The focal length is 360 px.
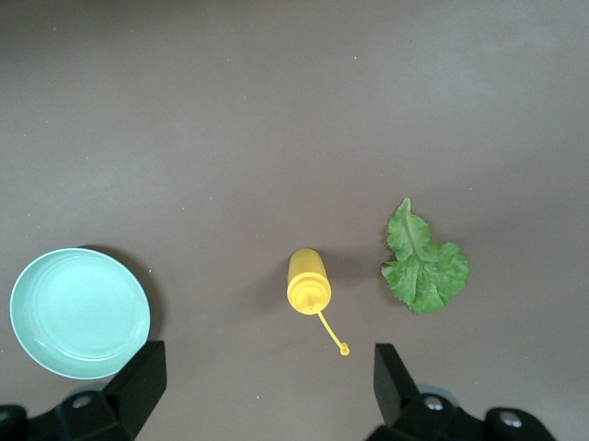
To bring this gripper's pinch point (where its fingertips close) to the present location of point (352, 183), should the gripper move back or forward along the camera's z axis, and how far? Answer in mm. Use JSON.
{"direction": "forward", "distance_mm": 343}

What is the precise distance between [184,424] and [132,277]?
10.17 inches

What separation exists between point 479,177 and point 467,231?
0.078 meters

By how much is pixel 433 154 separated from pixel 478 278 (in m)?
0.199

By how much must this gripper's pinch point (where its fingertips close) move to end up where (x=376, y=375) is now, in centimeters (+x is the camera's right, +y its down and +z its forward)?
(4.2, 0.0, -2.5)

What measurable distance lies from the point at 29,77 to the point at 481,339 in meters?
0.754

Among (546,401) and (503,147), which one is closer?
(503,147)

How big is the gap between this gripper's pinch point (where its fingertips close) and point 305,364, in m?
0.415

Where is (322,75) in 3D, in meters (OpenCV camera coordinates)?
(0.035, -0.200, 0.484)

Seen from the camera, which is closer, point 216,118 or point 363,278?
point 216,118

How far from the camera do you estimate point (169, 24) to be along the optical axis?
47.4cm

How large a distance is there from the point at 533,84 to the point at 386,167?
0.231 metres

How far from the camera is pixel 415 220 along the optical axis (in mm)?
497

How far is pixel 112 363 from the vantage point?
0.526 meters

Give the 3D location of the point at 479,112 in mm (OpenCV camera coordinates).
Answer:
(255, -153, 493)

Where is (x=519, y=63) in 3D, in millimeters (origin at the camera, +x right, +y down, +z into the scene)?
(305, -218, 484)

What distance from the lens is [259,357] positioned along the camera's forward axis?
21.43 inches

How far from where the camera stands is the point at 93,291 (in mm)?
521

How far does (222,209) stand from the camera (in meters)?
0.510

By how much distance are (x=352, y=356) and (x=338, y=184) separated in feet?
0.866

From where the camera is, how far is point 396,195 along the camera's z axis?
0.510m

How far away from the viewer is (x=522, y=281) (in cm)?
53.0

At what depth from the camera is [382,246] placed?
1.709 ft

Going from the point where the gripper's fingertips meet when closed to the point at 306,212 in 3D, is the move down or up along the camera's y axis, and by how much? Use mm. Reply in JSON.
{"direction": "up", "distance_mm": 73}
